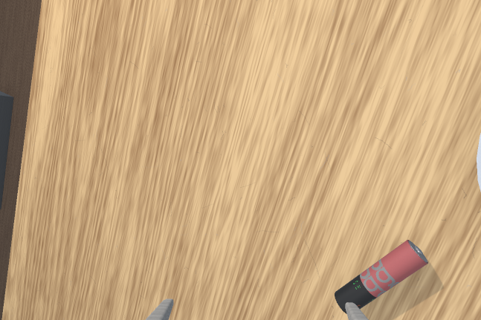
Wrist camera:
Compared with the fingertips, the battery sits off to the side by 0.079 m to the right.
The end effector points straight at the point at column 461, row 190 after shifting 0.126 m to the right and 0.033 m up.
The point at column 99, row 249 is located 0.265 m from the end effector's fingertips.
Depth-wise, along the approach, the battery lies in front of the fingers by 0.048 m.
